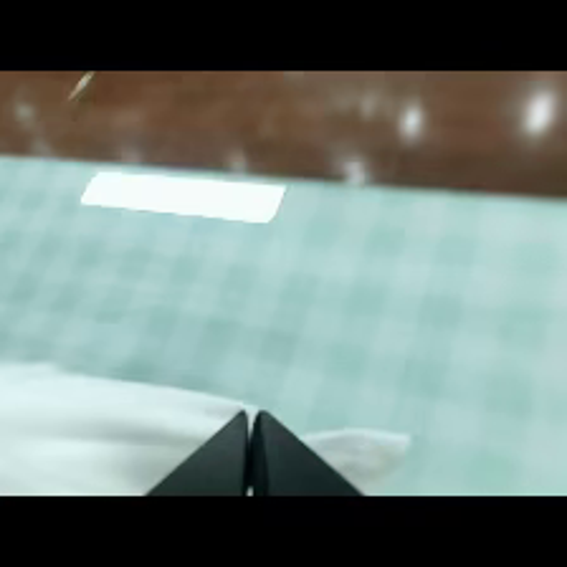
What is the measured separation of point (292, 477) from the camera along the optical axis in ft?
0.465

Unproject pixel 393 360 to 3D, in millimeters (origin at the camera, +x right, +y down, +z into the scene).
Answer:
(150, 46, 590)

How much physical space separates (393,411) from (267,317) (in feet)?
0.581

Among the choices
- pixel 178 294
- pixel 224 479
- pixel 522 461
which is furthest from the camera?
pixel 178 294

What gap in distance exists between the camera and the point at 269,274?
0.684 meters

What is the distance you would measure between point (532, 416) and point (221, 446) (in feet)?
1.485

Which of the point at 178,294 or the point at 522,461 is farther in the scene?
the point at 178,294

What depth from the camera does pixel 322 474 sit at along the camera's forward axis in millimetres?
143

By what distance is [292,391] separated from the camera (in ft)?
2.004

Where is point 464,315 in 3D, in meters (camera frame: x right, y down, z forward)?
(0.221, 0.000, 0.589)

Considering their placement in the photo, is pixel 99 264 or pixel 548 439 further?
pixel 99 264

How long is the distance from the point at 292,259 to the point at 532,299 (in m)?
0.259

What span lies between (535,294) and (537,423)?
0.134m

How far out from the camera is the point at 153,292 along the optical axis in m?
0.727

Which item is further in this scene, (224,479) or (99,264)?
(99,264)

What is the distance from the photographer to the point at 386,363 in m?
0.591

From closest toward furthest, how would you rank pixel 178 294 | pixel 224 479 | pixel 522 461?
pixel 224 479
pixel 522 461
pixel 178 294

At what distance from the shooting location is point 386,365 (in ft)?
1.935

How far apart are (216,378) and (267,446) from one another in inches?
19.26

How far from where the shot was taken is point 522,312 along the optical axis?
1.881ft

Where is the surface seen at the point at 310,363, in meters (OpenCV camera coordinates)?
(0.068, 0.052, 0.619)

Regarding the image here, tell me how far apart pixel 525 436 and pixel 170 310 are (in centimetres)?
40.6

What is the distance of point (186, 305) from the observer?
0.703m
